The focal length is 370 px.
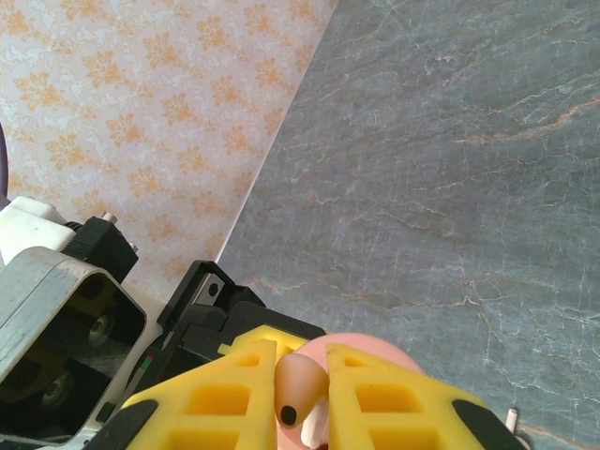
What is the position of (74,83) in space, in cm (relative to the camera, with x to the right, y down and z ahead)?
(-34.8, -21.0, 55.1)

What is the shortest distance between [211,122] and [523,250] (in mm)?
560

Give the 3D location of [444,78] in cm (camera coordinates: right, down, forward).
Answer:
(16.6, -16.9, 42.8)

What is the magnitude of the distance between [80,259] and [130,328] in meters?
0.027

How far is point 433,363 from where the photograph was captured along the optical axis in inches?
13.25

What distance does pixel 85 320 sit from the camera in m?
0.098

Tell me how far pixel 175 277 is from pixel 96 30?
1.486 ft

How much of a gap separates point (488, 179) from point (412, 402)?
0.332 metres

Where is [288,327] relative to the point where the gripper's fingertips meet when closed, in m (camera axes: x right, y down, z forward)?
(-0.006, 0.004, 0.044)

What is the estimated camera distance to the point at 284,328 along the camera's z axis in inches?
5.40

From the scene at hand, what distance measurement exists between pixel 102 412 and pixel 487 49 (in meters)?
0.460

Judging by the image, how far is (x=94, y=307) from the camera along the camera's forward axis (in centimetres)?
9.9

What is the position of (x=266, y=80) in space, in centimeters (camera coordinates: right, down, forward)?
(-7.2, -27.7, 71.5)

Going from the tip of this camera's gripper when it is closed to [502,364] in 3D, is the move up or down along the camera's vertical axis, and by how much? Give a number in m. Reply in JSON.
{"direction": "down", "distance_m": 0.080}

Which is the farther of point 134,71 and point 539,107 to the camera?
point 134,71

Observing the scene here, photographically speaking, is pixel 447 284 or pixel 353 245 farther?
pixel 353 245

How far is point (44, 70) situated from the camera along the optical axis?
1.728ft

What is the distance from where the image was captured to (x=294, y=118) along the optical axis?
64.5 cm

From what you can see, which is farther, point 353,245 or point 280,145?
point 280,145

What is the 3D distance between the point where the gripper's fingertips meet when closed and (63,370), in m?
0.064

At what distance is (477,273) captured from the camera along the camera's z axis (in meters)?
0.332

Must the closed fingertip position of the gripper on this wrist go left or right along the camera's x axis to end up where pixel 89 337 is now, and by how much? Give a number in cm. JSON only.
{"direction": "left", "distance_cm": 6.0}

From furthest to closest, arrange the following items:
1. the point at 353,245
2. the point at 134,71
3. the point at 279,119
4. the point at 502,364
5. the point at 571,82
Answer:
the point at 279,119 > the point at 134,71 > the point at 353,245 > the point at 571,82 > the point at 502,364

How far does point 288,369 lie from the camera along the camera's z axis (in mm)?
80

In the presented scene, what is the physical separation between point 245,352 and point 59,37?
0.630 m

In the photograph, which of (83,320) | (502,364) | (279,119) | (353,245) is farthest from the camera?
(279,119)

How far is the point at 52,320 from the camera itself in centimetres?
8.7
